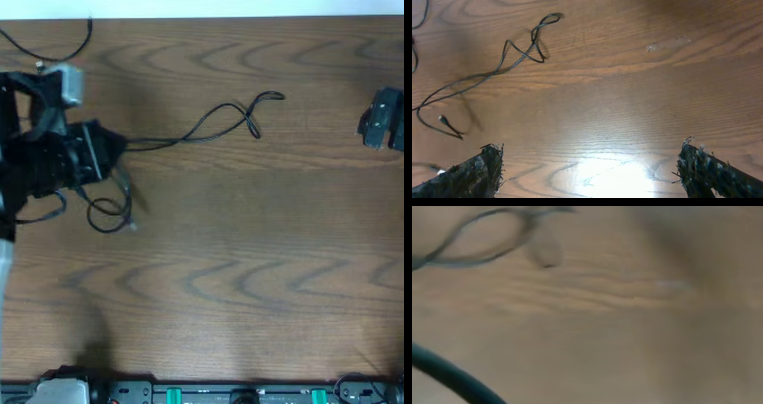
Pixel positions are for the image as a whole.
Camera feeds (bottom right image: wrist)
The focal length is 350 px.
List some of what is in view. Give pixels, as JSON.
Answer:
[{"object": "black cable", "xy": [435, 372]}]

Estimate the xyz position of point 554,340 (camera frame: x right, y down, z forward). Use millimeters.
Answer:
(-45, 47, 470)

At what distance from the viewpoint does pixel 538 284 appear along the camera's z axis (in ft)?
1.558

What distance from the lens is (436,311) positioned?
0.386m

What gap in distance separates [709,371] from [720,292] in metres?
0.172

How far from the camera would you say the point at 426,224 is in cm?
40.3

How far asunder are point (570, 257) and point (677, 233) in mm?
268

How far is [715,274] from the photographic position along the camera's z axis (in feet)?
2.409

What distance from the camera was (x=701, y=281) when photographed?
69.8 centimetres

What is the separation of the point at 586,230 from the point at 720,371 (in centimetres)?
36.6

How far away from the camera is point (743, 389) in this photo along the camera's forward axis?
0.701 m

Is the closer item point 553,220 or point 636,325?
point 553,220

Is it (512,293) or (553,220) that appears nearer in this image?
(512,293)

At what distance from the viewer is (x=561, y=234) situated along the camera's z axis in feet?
1.698

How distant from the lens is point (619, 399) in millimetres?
513

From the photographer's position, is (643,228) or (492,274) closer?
(492,274)

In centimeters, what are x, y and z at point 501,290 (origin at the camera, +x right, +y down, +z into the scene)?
(-10.9, -1.8, 44.0)

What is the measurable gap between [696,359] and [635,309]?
0.160 meters
